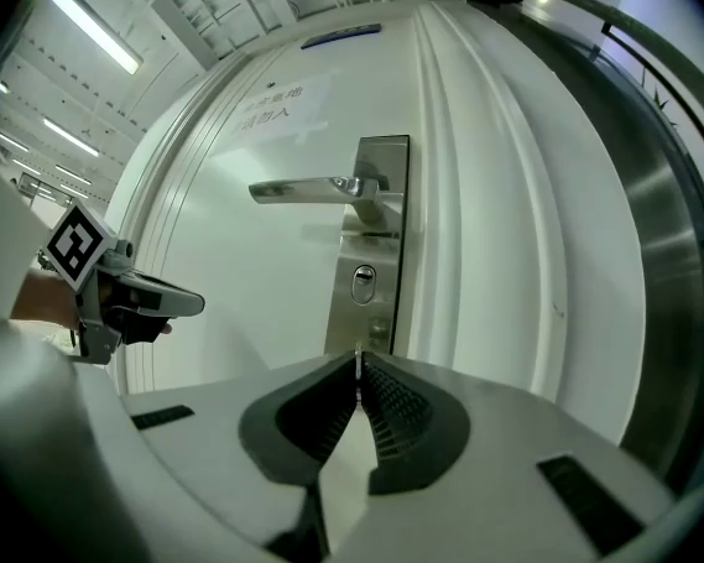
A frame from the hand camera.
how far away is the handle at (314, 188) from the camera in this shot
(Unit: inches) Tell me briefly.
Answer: Approximately 6.0 inches.
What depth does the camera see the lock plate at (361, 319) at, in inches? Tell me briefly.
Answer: 7.3 inches, roughly.
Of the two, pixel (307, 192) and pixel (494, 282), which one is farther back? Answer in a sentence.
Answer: Pixel (307, 192) is deeper.
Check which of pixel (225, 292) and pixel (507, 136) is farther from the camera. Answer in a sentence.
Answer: It's pixel (225, 292).
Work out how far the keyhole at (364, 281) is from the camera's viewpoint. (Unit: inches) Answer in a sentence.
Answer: I'd say 7.4 inches.
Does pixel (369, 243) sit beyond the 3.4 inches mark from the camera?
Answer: Yes
